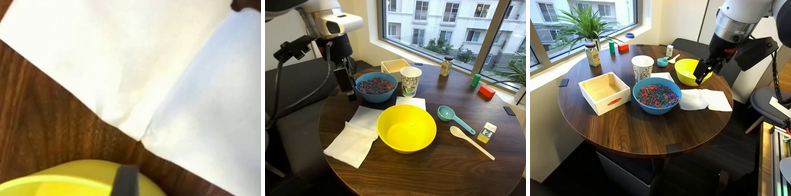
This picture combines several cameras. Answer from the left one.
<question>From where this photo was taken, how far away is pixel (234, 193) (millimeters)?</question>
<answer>That's 307 mm.</answer>
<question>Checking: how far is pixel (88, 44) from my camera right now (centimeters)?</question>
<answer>It's about 28.2 cm away.</answer>
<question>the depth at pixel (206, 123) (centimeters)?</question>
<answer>About 28.7 cm from the camera.</answer>
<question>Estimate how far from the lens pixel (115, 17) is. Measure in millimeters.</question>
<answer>Close to 269 mm.</answer>
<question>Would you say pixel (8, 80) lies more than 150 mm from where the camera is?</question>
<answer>Yes</answer>
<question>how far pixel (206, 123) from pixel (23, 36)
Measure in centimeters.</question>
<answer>Approximately 13.4 cm.</answer>
